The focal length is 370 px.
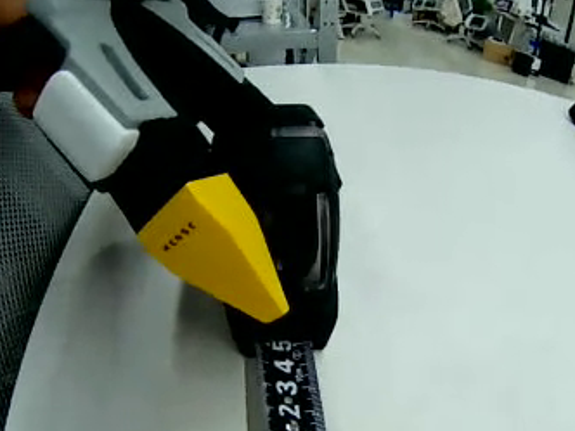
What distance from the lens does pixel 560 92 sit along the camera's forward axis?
3022 mm

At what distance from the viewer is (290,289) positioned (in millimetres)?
124

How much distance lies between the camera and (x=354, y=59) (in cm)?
290.6

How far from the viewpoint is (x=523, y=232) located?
20.6 cm

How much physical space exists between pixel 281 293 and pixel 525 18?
5268 mm

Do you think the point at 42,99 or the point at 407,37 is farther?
the point at 407,37

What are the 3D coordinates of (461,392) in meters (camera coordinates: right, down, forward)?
(0.073, 0.070, 0.127)

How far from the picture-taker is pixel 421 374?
13.4 centimetres

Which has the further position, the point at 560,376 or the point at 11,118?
the point at 11,118

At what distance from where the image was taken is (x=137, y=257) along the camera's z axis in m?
0.193

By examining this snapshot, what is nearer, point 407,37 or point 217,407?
point 217,407

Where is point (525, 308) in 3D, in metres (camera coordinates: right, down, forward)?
(0.125, 0.043, 0.159)

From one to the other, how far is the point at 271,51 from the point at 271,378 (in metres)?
0.943

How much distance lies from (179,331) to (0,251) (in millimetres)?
130

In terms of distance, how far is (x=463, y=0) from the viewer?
3.789 meters

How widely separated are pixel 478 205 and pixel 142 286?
215 millimetres

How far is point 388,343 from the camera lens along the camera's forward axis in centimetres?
14.7

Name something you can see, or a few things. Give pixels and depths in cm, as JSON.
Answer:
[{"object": "blade", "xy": [291, 402], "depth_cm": 11.8}]
